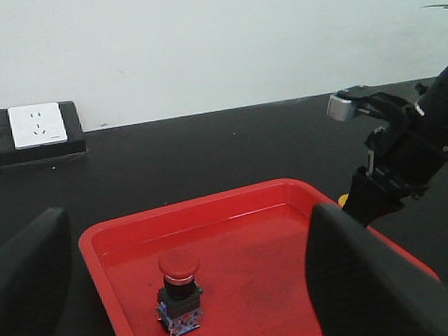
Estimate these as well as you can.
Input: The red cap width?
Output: 36 millimetres
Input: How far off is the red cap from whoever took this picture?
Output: 434 millimetres
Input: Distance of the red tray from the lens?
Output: 609 millimetres
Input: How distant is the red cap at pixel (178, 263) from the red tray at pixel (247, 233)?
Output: 195 millimetres
